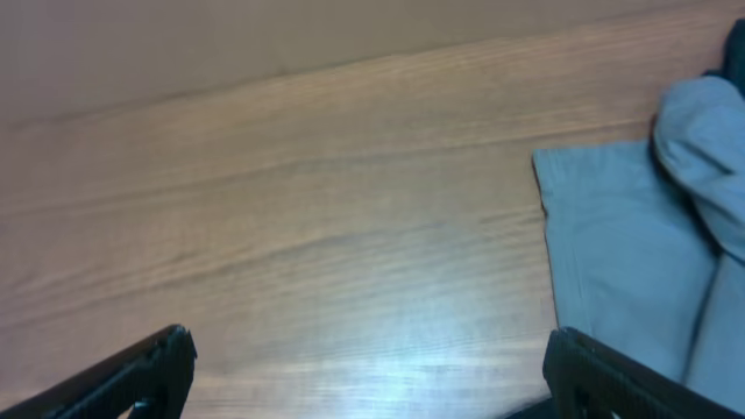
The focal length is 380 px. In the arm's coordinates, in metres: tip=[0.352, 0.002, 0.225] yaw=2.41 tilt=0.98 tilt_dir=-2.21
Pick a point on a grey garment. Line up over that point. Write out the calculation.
Grey garment: pixel (700, 129)
Going straight down, the gripper lands at: (409, 407)
Error right in the picture ≈ 0.246 m
Error up in the picture ≈ 0.193 m
Picture right, in the arm's axes = (cos(yaw), sin(yaw)) = (cos(2.41), sin(2.41)) = (-0.744, 0.668)
Picture up, in the arm's axes = (-sin(yaw), cos(yaw)) = (-0.668, -0.744)
Move = error right × picture right + error up × picture up = 0.246 × (-0.744, 0.668) + 0.193 × (-0.668, -0.744) = (-0.312, 0.021) m
Goal = tip + move = (0.352, 0.002) + (-0.312, 0.021) = (0.040, 0.023) m
Distance to move = √((-0.312)² + 0.021²) = 0.313 m
Lined up before the move (within 0.02 m)? 0.313 ≥ 0.02, so no
